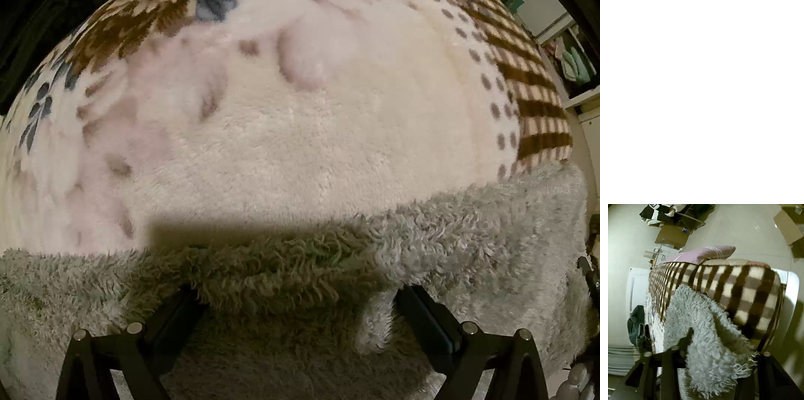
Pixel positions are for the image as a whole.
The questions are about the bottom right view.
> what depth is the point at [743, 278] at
About 10.2 cm
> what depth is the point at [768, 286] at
About 8.1 cm
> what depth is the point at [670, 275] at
About 23.9 cm
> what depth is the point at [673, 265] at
About 24.8 cm
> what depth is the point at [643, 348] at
About 42.4 cm
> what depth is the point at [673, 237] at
About 138.8 cm
